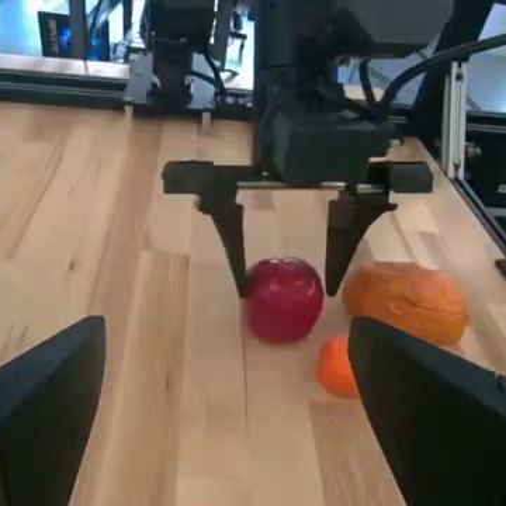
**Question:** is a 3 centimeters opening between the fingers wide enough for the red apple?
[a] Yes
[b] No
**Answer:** [b] No

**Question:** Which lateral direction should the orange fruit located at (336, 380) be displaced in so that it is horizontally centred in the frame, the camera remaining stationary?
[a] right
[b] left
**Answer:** [b] left

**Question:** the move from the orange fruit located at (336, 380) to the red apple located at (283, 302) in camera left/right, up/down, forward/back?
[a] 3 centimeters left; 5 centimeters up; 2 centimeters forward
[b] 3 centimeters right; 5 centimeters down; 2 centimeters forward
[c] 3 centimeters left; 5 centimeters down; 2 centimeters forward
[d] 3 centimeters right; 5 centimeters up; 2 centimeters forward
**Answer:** [a] 3 centimeters left; 5 centimeters up; 2 centimeters forward

